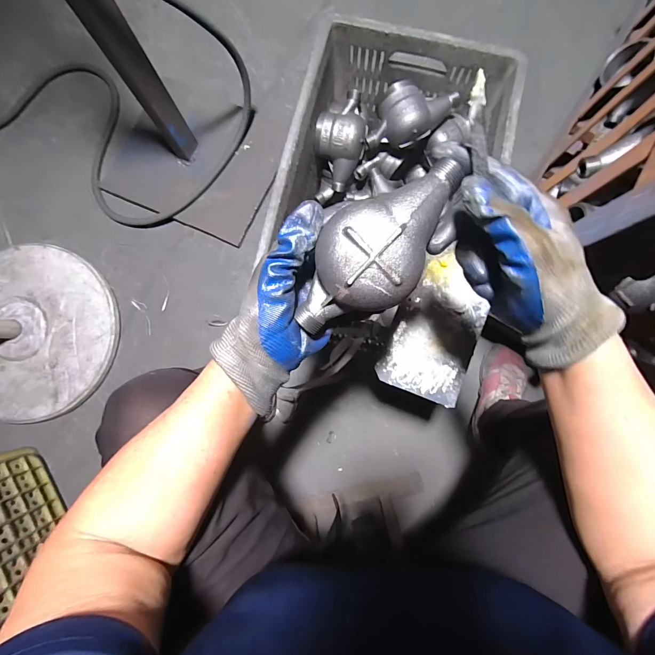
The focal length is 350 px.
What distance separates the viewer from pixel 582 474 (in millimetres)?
262

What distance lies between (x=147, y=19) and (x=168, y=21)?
60 mm

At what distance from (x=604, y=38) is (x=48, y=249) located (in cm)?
131.3

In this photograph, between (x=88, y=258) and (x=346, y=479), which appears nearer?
(x=346, y=479)

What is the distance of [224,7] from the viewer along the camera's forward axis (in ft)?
2.63

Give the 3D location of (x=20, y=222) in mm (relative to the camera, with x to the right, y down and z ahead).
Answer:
(-728, -249, 817)

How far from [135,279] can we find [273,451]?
0.49m

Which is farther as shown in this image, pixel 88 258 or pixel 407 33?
pixel 88 258

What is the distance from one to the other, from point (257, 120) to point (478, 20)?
0.58 metres

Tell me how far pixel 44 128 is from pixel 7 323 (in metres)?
0.48

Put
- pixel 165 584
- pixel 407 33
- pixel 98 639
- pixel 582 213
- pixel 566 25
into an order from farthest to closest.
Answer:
1. pixel 566 25
2. pixel 407 33
3. pixel 582 213
4. pixel 165 584
5. pixel 98 639

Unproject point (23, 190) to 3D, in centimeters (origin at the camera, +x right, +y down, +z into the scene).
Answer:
(-72.9, -32.8, 82.8)

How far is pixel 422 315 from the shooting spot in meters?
0.48

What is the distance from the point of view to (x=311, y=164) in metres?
0.63

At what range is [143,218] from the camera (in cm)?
77.7

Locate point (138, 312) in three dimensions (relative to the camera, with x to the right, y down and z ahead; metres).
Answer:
(-0.422, -0.033, 0.771)

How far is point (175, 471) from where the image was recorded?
257mm

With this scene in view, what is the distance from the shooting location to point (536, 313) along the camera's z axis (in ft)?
0.79

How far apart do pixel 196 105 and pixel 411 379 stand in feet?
2.54

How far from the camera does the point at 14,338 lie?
28.22 inches

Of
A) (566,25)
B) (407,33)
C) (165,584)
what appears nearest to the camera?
(165,584)

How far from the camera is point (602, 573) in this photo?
0.27 m
